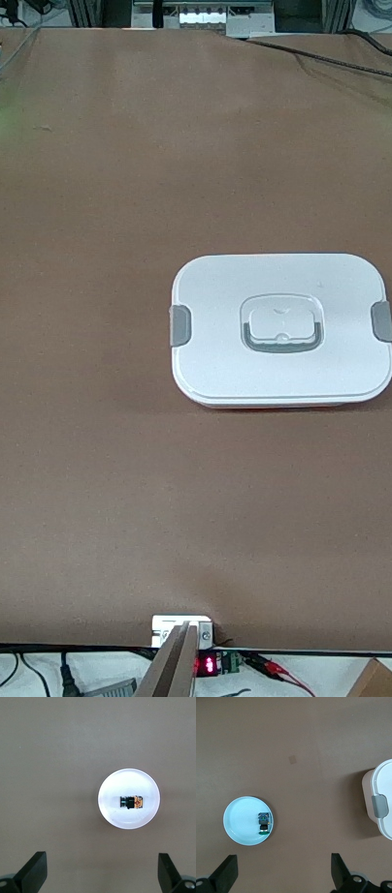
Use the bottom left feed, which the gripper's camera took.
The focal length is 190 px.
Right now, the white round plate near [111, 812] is 42.7 cm from the gripper tips.
